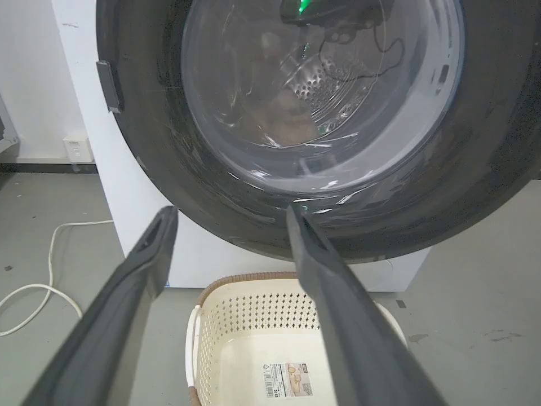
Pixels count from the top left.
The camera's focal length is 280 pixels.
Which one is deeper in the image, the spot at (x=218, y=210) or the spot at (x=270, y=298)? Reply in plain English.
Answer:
It's the spot at (x=270, y=298).
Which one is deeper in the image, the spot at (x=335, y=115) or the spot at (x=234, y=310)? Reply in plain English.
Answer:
It's the spot at (x=234, y=310).
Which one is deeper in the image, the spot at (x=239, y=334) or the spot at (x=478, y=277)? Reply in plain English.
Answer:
It's the spot at (x=478, y=277).
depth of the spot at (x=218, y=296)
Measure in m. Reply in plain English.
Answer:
Its depth is about 0.486 m.
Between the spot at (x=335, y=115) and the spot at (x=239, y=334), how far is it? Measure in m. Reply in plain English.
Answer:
Approximately 0.449 m.
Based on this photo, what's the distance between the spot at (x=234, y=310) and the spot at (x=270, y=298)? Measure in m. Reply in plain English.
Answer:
Roughly 0.073 m.
